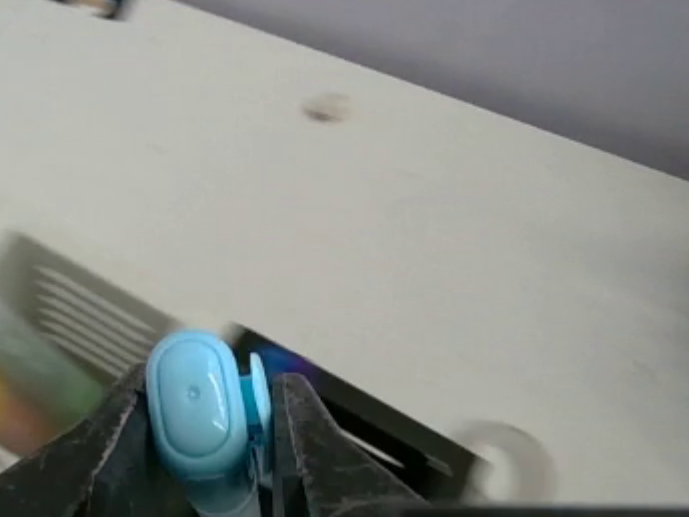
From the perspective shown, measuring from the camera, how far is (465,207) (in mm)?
533

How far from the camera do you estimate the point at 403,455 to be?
298mm

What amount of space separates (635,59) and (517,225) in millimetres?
134

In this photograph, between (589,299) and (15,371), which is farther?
(589,299)

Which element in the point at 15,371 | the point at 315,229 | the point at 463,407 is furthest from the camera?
the point at 315,229

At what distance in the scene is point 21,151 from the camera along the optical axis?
0.46 meters

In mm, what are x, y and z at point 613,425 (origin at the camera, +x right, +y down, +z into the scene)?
(157, 99, 478)

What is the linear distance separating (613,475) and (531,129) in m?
0.25

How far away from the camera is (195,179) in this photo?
19.02 inches

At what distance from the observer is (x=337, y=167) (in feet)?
1.70

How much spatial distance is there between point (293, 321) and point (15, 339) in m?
0.19

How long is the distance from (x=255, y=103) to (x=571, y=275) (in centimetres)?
23.5

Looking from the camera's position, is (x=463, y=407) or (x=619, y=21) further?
(x=619, y=21)

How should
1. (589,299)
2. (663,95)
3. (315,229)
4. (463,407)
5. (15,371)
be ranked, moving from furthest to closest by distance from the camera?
(663,95), (589,299), (315,229), (463,407), (15,371)

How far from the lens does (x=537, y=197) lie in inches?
21.86

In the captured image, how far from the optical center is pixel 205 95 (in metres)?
0.52

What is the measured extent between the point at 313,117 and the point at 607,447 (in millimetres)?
276

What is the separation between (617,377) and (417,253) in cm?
14.3

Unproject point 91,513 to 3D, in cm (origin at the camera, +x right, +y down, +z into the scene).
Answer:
(-2.7, 2.8, 8.1)

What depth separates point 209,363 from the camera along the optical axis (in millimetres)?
124

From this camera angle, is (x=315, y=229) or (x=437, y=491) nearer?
(x=437, y=491)

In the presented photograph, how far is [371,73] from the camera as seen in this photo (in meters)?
0.57

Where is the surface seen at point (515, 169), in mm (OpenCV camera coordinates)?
(116, -61, 563)
